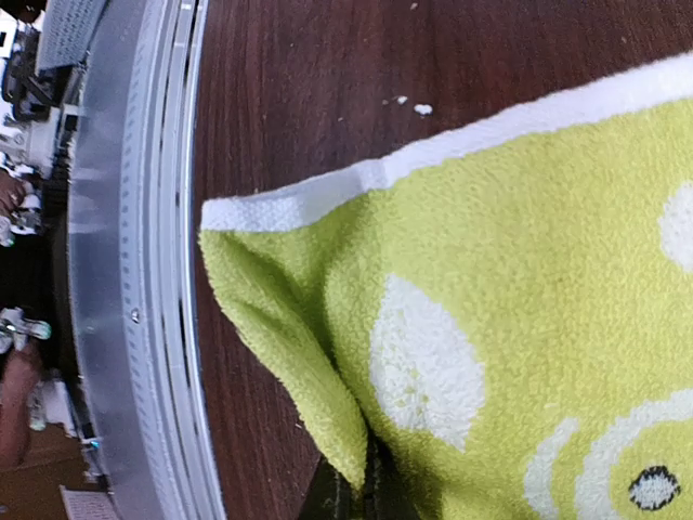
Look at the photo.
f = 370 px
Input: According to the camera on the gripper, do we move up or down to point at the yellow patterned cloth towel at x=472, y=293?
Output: up
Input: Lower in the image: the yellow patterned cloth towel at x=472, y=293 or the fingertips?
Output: the fingertips
